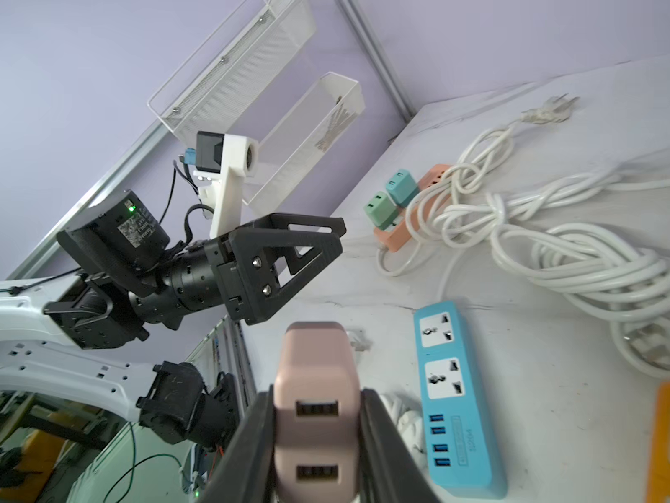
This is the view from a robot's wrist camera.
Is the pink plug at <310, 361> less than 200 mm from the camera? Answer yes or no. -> Yes
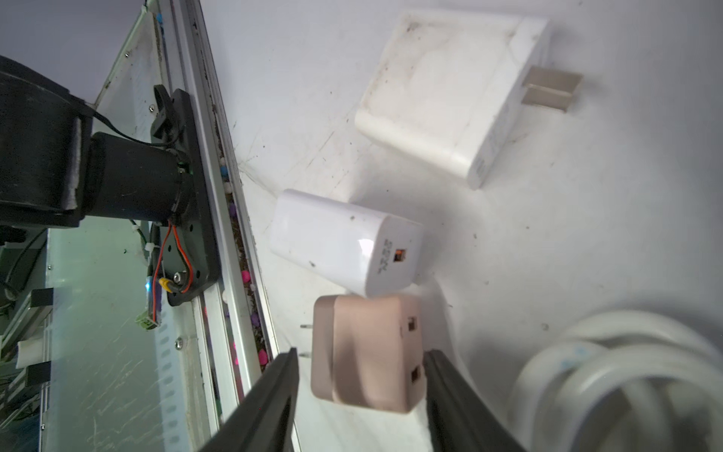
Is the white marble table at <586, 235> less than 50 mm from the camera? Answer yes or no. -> No
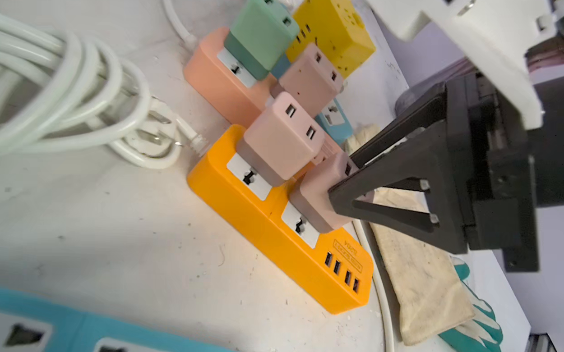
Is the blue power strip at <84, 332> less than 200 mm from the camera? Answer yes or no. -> Yes
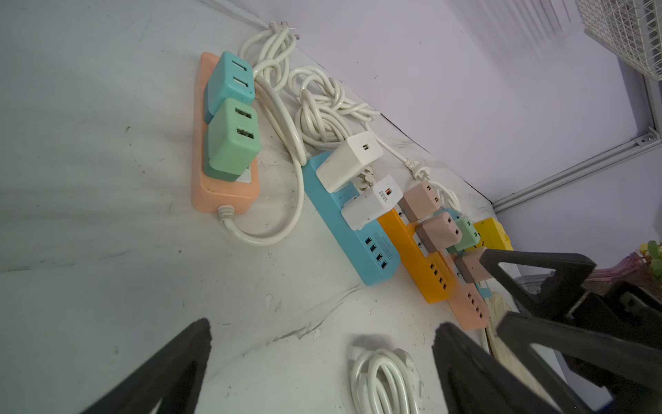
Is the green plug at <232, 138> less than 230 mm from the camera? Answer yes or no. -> Yes
